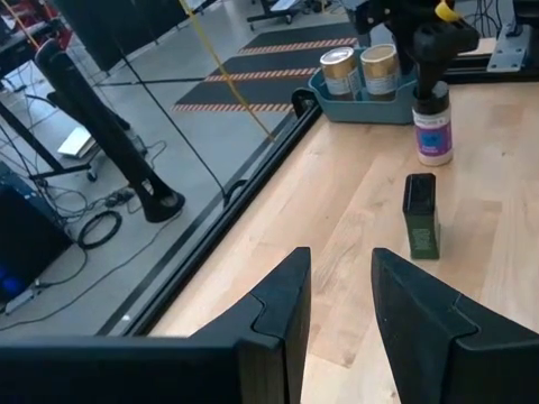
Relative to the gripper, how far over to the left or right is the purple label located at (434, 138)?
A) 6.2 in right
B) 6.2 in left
A

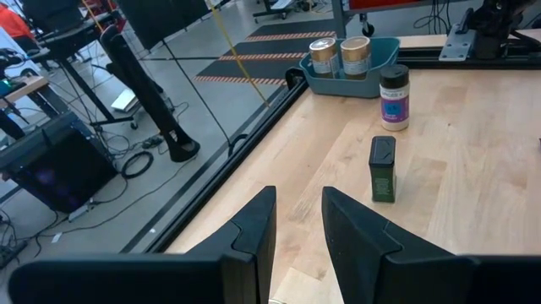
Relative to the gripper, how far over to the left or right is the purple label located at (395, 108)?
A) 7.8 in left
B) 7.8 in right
B

